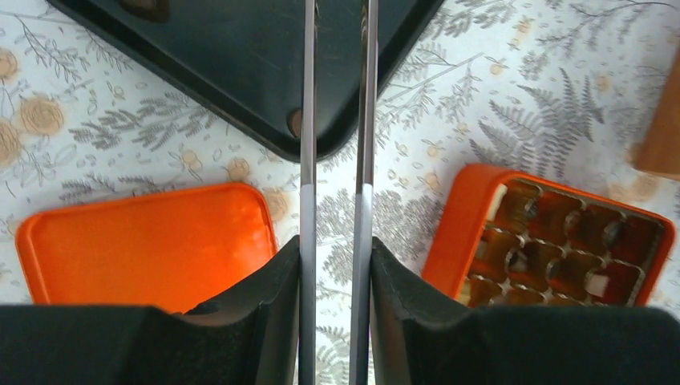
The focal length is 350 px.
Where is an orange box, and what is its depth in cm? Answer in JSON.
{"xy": [539, 242], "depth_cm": 29.6}
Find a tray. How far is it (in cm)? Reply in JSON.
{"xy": [156, 249], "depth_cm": 27.8}
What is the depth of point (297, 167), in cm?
28.6
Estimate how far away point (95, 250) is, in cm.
27.1
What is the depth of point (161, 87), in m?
0.257
